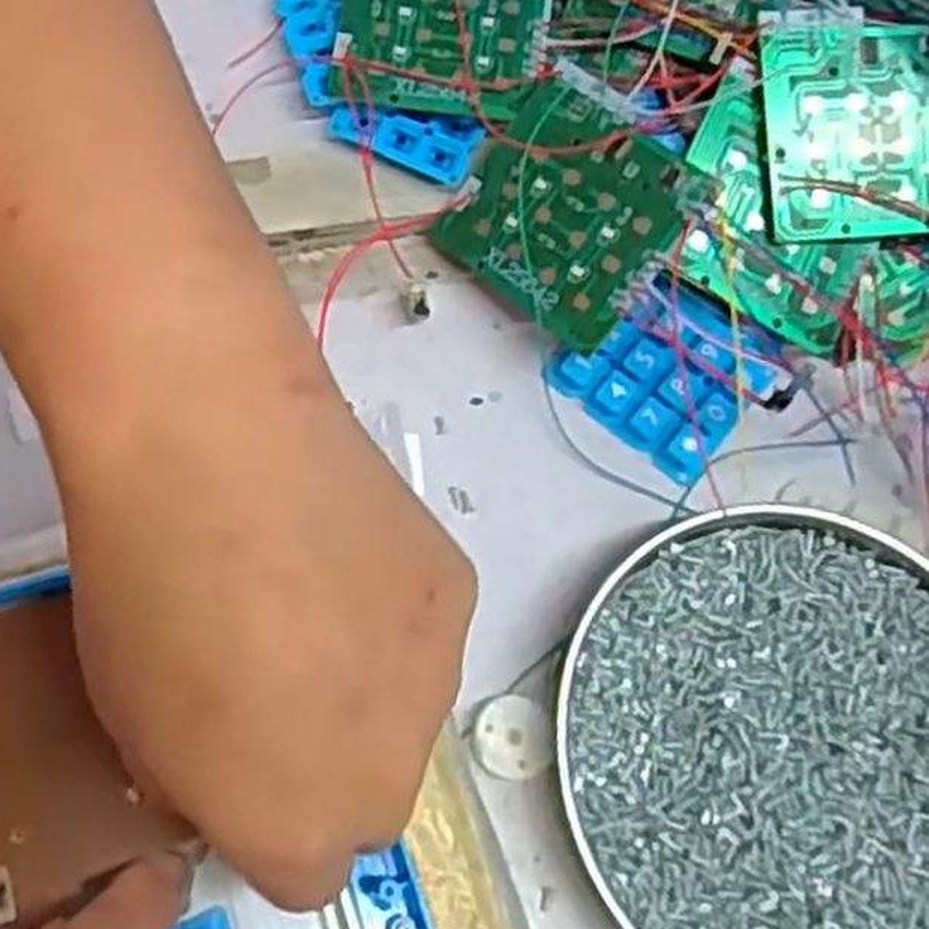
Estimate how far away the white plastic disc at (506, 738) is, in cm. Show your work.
Endpoints: (511, 693), (511, 782)
True size ≈ 2.6 cm
Size in the image = 782 - 693 = 89 px
Focal length ≈ 1130 px
Distance from the camera = focal length × true size / size in the image = 1130 × 2.6 / 89 = 33.0 cm
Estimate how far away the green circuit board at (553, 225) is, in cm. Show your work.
Endpoints: (631, 103), (490, 290)
True size ≈ 7.6 cm
Size in the image = √((631 - 490)² + (290 - 103)²) = 234 px
Distance from the camera = focal length × true size / size in the image = 1130 × 7.6 / 234 = 36.7 cm
